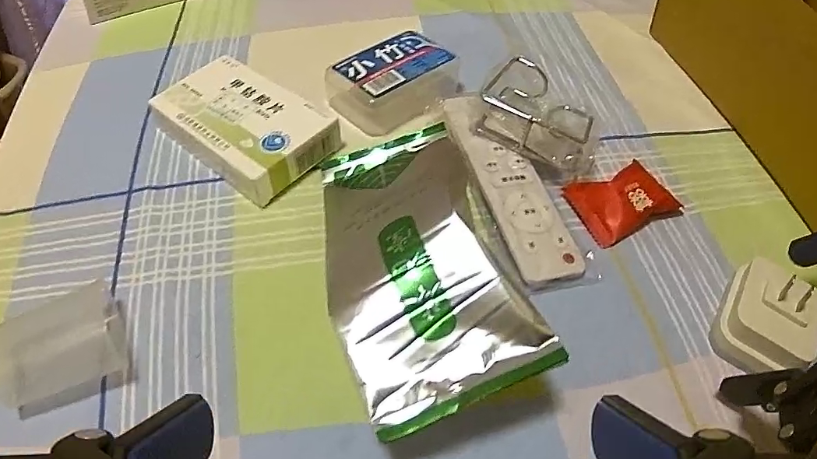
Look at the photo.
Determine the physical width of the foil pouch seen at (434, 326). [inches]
It measures about 2.8 inches.
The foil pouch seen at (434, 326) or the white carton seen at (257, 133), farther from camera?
The white carton is further away.
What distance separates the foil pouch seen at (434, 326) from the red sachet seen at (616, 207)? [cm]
approx 15.9 centimeters
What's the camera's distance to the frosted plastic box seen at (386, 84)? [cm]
I'd say 36.6 centimeters.
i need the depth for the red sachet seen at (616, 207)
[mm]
330 millimeters, roughly.
